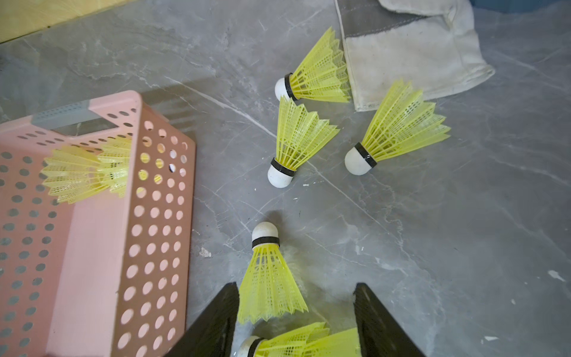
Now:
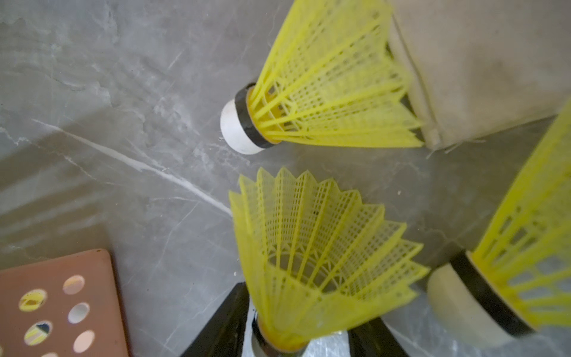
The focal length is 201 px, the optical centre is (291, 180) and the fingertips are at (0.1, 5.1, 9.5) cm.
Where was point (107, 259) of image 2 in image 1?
[196, 145]
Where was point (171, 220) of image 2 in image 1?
[234, 132]
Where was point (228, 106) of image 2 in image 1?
[280, 80]
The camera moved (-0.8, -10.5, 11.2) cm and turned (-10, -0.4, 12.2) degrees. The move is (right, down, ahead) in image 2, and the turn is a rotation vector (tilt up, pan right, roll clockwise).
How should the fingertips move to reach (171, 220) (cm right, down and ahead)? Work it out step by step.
Same point in image 1: (234, 132)
Lens distortion: small, but non-square pixels can throw off triangulation
Estimated depth: about 12.5 cm
Right of the camera: about -7.5 cm
Down from the camera: about 2.3 cm
From the fingertips = (right, down, depth) - fingertips = (-7.5, 2.3, 12.5) - (0.1, 5.1, 9.5) = (-7.6, -2.8, 3.0) cm
Between the fingers? no
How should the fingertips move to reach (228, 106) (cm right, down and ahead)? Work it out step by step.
Same point in image 1: (280, 80)
Lens distortion: small, but non-square pixels can throw off triangulation
Estimated depth: about 8.9 cm
Right of the camera: about -2.8 cm
Down from the camera: about -3.0 cm
From the fingertips = (right, down, depth) - fingertips = (-2.8, -3.0, 8.9) - (0.1, 5.1, 9.5) = (-2.9, -8.1, -0.6) cm
Between the fingers? no
